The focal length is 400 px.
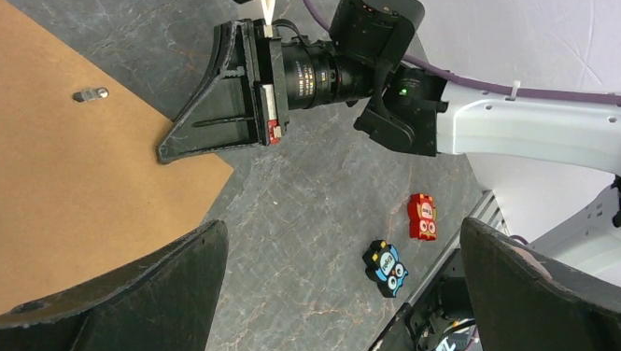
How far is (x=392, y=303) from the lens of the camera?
1.815 feet

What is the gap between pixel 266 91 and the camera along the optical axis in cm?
32.7

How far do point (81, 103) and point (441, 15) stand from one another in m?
0.655

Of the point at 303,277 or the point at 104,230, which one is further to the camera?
the point at 303,277

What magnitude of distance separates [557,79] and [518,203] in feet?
0.867

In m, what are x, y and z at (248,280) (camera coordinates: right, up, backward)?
(-0.061, -0.107, -0.416)

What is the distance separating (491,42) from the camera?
70.6 cm

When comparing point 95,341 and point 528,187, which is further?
point 528,187

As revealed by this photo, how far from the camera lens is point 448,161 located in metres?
0.731

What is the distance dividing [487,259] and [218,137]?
26.6 centimetres

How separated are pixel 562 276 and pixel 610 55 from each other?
27.50 inches

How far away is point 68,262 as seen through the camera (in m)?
0.294

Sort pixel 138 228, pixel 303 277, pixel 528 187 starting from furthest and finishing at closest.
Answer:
pixel 528 187
pixel 303 277
pixel 138 228

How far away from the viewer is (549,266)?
0.091 meters

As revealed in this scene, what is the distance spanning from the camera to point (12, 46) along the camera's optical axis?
0.946 feet

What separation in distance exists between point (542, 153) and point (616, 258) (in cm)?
15.4

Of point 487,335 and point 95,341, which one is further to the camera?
point 487,335

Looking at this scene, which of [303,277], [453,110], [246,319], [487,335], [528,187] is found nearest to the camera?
[487,335]

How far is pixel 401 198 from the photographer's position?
612 millimetres

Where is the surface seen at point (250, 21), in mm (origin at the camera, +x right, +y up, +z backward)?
(-46, 119, -318)

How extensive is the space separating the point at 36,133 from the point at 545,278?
1.036 ft

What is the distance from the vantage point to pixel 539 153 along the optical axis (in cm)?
33.2

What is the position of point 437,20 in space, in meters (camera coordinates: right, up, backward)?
(0.244, 0.298, -0.751)
